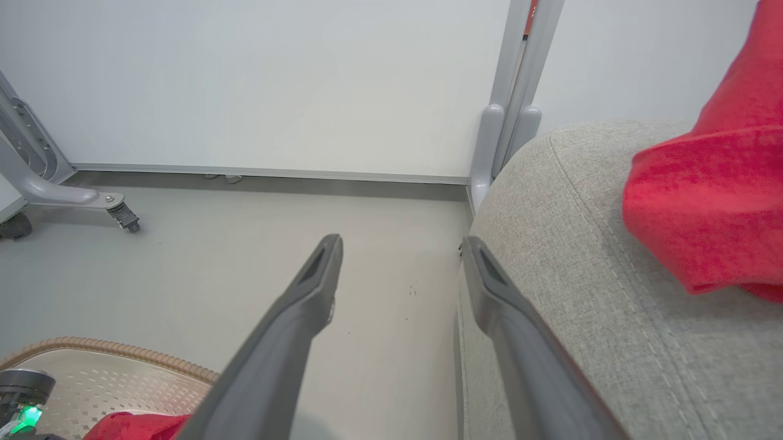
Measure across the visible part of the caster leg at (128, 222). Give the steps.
Actual span ≈ 6.1 cm
Endpoints: (115, 207), (137, 231)
Span in the image = √((137 - 115)² + (231 - 207)²) = 33 px
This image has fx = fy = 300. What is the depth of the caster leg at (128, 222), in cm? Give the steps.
Distance from the camera = focal length × actual span / span in the image = 300 × 6.1 / 33 = 55.5 cm
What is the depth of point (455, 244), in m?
0.596
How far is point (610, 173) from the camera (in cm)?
19.2
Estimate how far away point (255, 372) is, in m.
0.061
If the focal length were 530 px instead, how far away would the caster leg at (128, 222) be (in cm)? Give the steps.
Distance from the camera = focal length × actual span / span in the image = 530 × 6.1 / 33 = 98.0 cm
